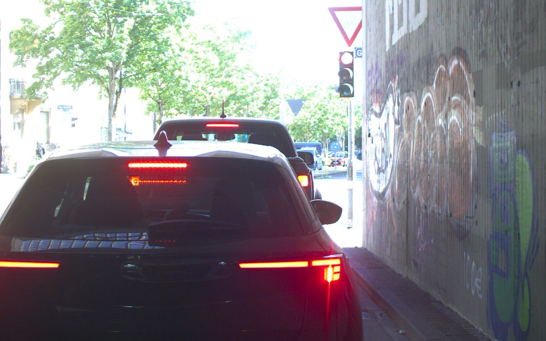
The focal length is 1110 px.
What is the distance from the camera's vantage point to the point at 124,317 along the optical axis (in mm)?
4331

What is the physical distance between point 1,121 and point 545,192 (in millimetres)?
55632

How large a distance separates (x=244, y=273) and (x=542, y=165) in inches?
127

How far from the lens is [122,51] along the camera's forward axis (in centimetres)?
5374

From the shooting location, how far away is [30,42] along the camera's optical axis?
5565cm

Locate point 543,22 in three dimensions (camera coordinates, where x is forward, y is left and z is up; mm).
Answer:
(6892, -1671, 910)

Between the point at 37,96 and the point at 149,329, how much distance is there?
58.9 m

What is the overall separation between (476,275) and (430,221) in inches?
84.6

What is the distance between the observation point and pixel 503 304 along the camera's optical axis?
26.2 feet

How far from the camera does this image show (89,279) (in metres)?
4.29

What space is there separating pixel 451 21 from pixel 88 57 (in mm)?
44454

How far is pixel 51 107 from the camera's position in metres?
66.3

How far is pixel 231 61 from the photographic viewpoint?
3119 inches

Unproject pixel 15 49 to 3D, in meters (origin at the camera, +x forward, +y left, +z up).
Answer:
(60.88, 14.13, 6.59)

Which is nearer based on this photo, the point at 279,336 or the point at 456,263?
the point at 279,336

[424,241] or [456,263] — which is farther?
[424,241]

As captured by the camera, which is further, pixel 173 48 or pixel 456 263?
pixel 173 48

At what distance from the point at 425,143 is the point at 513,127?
372 cm

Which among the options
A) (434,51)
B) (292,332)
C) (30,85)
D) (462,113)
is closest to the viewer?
(292,332)

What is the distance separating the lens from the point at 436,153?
421 inches

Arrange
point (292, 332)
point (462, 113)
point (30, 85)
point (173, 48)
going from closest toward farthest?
point (292, 332)
point (462, 113)
point (173, 48)
point (30, 85)

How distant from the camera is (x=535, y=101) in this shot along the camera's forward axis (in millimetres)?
7183

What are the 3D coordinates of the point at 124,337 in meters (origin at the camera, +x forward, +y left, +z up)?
(4.31, 0.58, -0.64)
